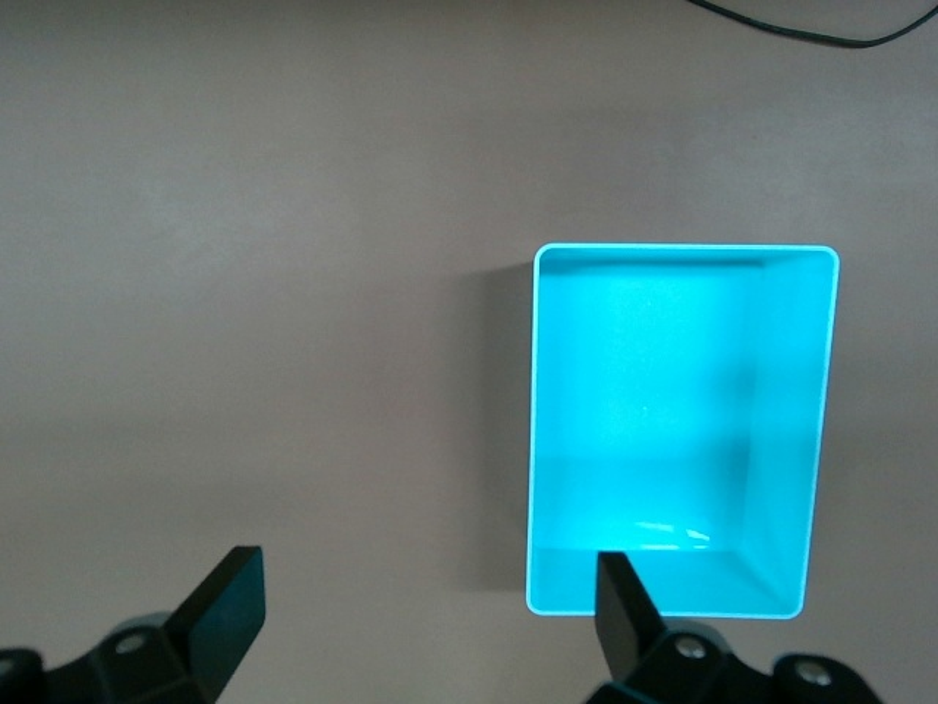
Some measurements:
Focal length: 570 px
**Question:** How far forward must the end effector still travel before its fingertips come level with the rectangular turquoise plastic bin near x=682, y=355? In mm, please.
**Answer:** 392 mm.

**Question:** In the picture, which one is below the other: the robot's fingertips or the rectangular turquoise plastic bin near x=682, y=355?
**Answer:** The robot's fingertips.

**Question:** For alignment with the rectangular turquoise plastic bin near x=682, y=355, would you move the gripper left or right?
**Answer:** Right.

